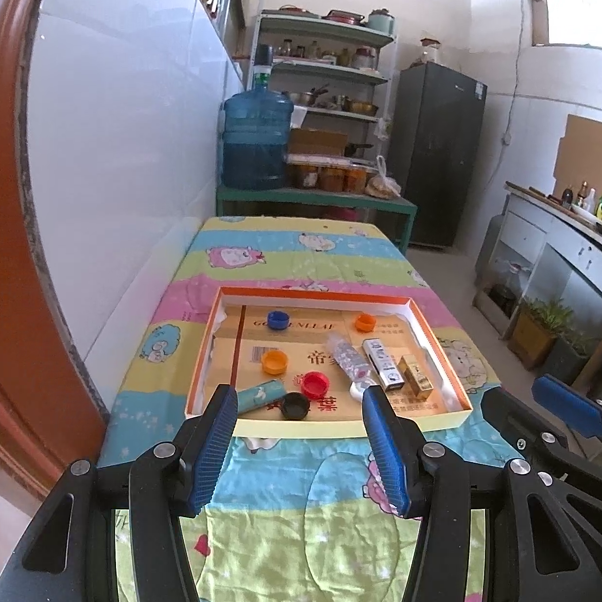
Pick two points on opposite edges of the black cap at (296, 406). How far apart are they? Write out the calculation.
Actual size ≈ 3.2 cm
Edges: (280, 406), (310, 406)
Size in pixels = 310 - 280 = 30 px
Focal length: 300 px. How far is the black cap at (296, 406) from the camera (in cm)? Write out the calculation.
Depth = focal length × actual size / size in pixels = 300 × 3.2 / 30 = 32.0 cm
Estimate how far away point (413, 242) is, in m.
2.252
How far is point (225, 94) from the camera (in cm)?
92.0
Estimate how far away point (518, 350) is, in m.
1.219
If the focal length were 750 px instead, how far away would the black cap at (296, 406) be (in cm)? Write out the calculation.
Depth = focal length × actual size / size in pixels = 750 × 3.2 / 30 = 80.0 cm
